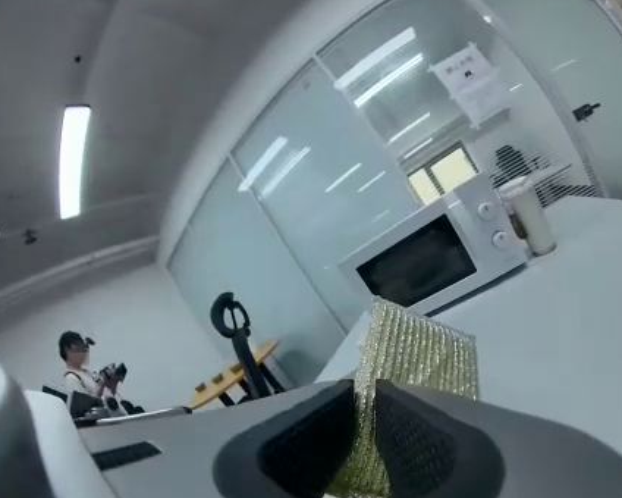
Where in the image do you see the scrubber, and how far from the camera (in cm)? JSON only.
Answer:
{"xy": [411, 350], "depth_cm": 10.8}

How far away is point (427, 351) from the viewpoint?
10.6cm

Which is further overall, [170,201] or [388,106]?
[170,201]

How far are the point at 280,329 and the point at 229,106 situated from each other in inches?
87.27

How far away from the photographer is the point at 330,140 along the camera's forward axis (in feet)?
4.936

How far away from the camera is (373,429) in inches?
3.66

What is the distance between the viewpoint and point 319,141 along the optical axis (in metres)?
1.556

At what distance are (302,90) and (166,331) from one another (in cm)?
323.3

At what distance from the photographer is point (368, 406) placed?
0.099m

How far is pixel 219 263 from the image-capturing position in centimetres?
247.3

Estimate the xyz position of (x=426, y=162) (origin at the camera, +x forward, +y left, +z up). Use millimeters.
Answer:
(1188, -674, 545)

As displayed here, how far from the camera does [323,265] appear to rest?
5.681ft

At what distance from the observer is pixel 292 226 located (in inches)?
71.82

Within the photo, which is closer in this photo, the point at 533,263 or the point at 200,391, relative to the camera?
the point at 533,263

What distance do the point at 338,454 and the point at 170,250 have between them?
141.62 inches

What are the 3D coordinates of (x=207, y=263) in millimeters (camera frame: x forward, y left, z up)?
(2609, 1226, -158)

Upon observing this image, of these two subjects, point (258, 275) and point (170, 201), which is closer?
point (258, 275)

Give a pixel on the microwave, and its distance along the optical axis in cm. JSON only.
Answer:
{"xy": [440, 253], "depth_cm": 44.1}

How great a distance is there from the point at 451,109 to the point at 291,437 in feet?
5.066
